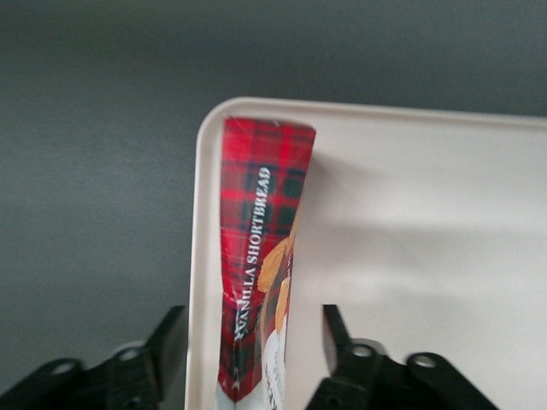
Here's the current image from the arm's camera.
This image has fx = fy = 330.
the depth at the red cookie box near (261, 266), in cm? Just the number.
13.9
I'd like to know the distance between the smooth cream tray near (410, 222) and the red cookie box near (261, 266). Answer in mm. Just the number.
148
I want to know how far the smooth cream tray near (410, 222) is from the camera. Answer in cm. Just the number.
24.3
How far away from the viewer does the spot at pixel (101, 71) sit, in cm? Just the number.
23.6
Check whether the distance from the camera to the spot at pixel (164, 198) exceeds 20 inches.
No
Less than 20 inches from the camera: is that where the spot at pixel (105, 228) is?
Yes
